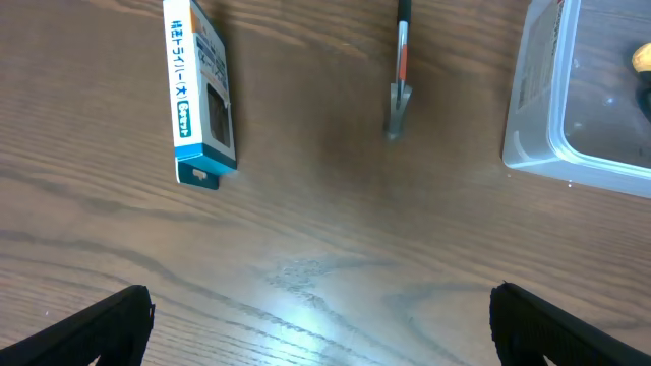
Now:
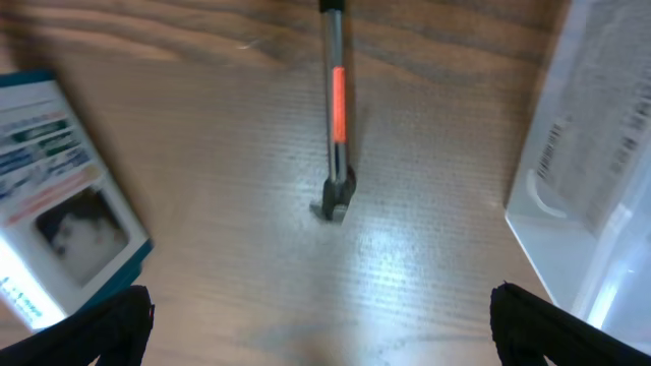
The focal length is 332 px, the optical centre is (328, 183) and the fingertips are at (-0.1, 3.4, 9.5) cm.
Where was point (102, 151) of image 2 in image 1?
[231, 91]
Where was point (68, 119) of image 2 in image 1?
[223, 61]
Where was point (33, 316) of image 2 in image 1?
[184, 136]
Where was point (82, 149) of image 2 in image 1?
[225, 82]
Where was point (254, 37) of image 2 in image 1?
[354, 40]
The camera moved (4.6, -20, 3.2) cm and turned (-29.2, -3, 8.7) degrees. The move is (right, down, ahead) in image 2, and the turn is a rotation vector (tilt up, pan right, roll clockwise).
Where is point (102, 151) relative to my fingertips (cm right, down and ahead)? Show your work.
Same point in image 1: (231, 91)
Lens distortion: small
With the camera's turn undone = (231, 91) rotated by (29.2, 3, -8.7) degrees = (189, -117)
Shift in y = -117 − 151 = -268 px
Pixels from centre = -117 − 183 = -300 px
Depth = (focal length × move down − pixels from centre × move ahead) / shift = (332 × (-20) − (-300) × 3.2) / (-268) = (-6640 − (-960)) / (-268) = -5680 / (-268) = 21.2 cm
Right of the camera ≈ -14.6 cm
Down from the camera ≈ -2.0 cm
Offset = (right, down, depth) − fingertips = (-14.6, -2.0, 21.2) − (-0.1, 3.4, 9.5) = (-14.5, -5.4, 11.7) cm
Between the fingers? no
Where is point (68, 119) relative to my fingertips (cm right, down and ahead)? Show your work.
Same point in image 1: (223, 61)
Lens distortion: small
With the camera's turn undone = (223, 61) rotated by (29.2, 3, -8.7) degrees = (163, -168)
Shift in y = -168 − 119 = -287 px
Pixels from centre = -168 − 183 = -351 px
Depth = (focal length × move down − pixels from centre × move ahead) / shift = (332 × (-20) − (-351) × 3.2) / (-287) = (-6640 − (-1123.2)) / (-287) = -5516.8 / (-287) = 19.2 cm
Right of the camera ≈ -15.3 cm
Down from the camera ≈ -3.8 cm
Offset = (right, down, depth) − fingertips = (-15.3, -3.8, 19.2) − (-0.1, 3.4, 9.5) = (-15.2, -7.2, 9.7) cm
Between the fingers? no
